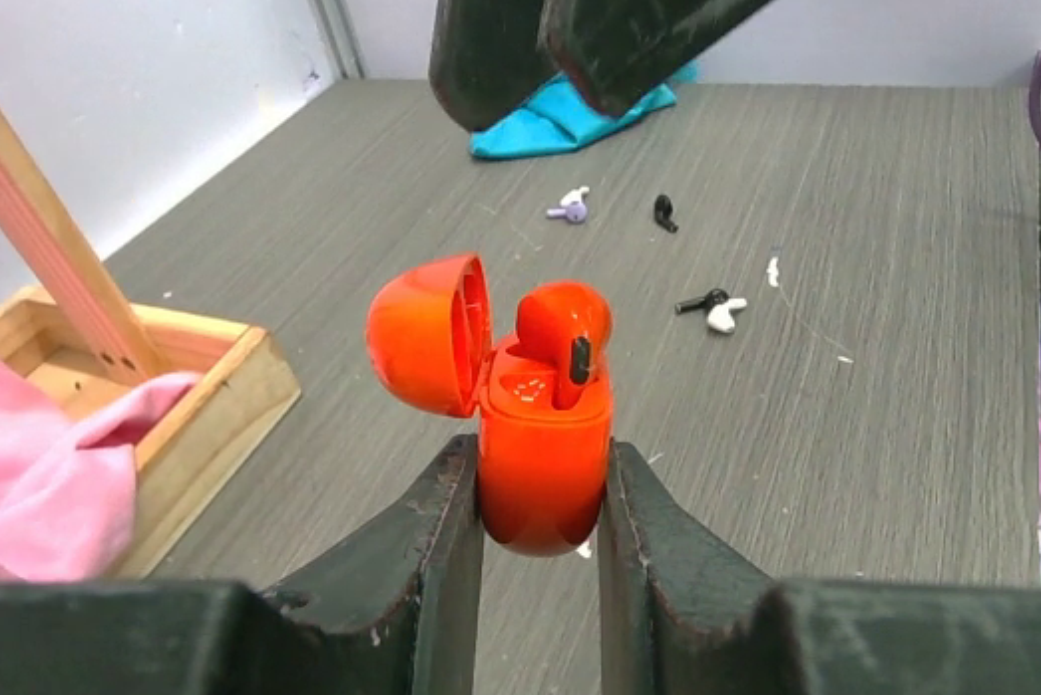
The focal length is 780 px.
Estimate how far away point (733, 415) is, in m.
0.417
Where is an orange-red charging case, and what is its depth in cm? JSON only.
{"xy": [542, 453], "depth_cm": 11.3}
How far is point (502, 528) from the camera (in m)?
0.121
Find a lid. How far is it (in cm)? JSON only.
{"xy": [428, 333], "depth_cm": 11.4}
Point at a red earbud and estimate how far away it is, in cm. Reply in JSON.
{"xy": [566, 317], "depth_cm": 12.0}
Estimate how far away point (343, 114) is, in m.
0.822
